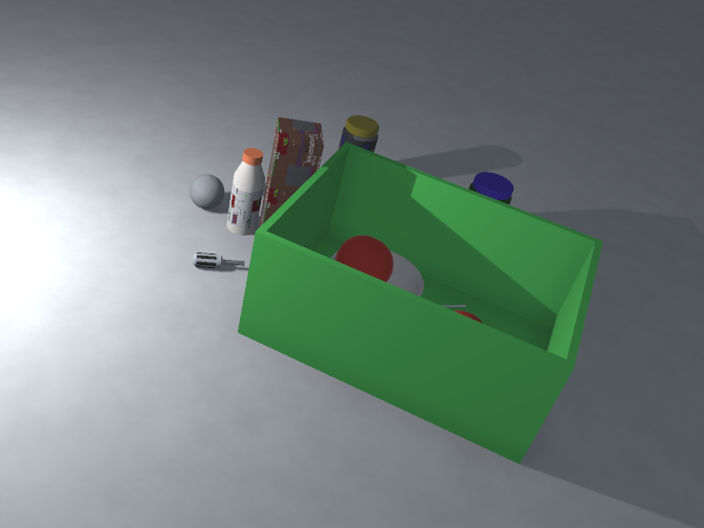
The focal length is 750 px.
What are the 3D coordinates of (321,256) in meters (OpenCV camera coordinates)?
(-0.037, -0.010, 0.901)

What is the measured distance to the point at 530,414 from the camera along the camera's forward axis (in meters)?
0.90

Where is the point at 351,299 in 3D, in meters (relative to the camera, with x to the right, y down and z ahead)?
(-0.001, 0.042, 0.908)

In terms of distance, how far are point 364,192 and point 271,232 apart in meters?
0.27

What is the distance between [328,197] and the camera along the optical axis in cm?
114.1

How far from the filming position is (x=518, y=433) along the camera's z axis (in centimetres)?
91.6

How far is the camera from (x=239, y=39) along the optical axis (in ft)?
5.99

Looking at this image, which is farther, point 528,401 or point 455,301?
point 455,301

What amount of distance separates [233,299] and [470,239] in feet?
1.21

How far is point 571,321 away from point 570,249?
170mm

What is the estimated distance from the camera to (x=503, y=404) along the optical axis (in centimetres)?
90.3

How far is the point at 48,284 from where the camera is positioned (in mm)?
1001

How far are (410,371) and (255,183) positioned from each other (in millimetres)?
393

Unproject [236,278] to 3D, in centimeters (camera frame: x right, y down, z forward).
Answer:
(-17.1, 2.1, 110.1)

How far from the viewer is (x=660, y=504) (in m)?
0.94

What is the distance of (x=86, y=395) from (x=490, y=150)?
41.54 inches

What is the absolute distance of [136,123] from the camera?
4.581 feet

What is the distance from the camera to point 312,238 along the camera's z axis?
1151 mm

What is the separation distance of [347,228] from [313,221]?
4.40 inches
